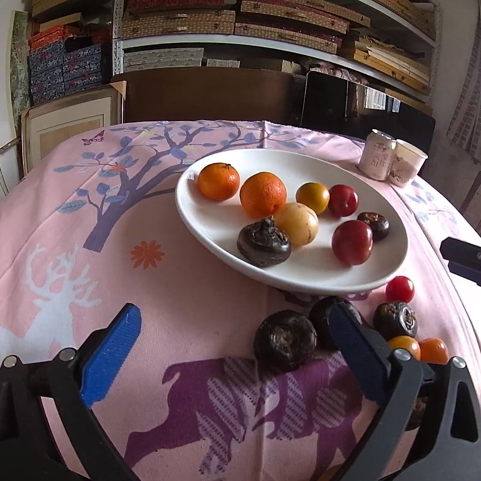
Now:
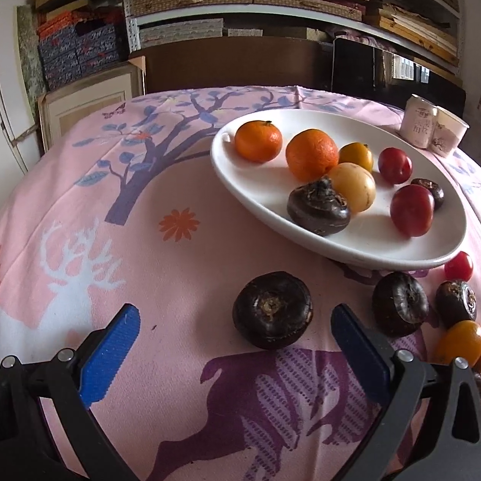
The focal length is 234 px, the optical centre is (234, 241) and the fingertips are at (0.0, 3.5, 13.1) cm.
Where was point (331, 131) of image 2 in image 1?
[286, 170]
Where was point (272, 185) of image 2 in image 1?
[228, 221]
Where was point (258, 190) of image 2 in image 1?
[214, 227]
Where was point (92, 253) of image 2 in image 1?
[72, 275]
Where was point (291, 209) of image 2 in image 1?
[239, 244]
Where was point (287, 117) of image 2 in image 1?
[248, 158]
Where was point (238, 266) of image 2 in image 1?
[195, 292]
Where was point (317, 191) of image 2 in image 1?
[261, 229]
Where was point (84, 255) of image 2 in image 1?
[66, 276]
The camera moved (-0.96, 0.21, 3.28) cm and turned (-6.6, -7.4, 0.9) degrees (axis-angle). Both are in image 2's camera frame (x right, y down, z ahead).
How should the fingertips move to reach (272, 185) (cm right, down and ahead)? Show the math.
In image 1: (228, 221)
Lens distortion: too large to triangulate
Depth by eye ~ 19.7 cm
Right of the camera ~ 3.4 cm
Down from the camera ~ -4.9 cm
Offset = (right, down, depth) - fingertips = (3.4, -4.9, 19.7) - (0.0, 3.5, 13.1) = (3.4, -8.4, 6.6) cm
Between the fingers? no
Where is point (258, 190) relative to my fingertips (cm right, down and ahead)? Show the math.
In image 1: (214, 227)
Lens distortion: small
Corrected for the turn = (214, 227) rotated by (6.6, 7.4, -0.9) degrees = (244, 200)
Disparity in x = 244 - 258 = -14 px
Pixels from centre = 244 - 234 = 10 px
Depth = (focal length * move right - pixels from centre * move ahead) / disparity = (234 * (-0.96) - 10 * 3.28) / (-14) = (-224.64 - 32.8) / (-14) = -257.44 / (-14) = 18.4 cm
Right of the camera = (x - centre x) * depth / focal length = (258 - 234) * 18.4 / 234 = 1.9 cm
Down from the camera = (y - centre y) * depth / focal length = (190 - 241) * 18.4 / 234 = -4.0 cm
Offset = (right, down, depth) - fingertips = (1.9, -4.0, 18.4) - (0.0, 3.5, 13.1) = (1.9, -7.5, 5.3) cm
Between the fingers? no
